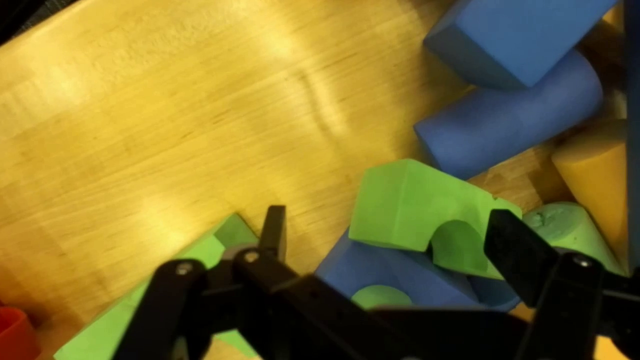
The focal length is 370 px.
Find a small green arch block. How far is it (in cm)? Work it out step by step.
Pixel: (421, 208)
Edge pixels: (425, 249), (449, 175)
Size in the image = √((449 − 425)² + (249 − 175)²) = 78 px
Actual size ≈ 3.6 cm
Depth = focal length × actual size ÷ size in the image = 370 × 3.6 ÷ 78 = 17.1 cm
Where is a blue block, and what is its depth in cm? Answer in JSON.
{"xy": [498, 121], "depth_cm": 16.6}
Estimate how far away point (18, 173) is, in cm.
25.3
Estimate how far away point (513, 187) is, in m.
0.213
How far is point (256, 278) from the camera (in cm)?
10.3
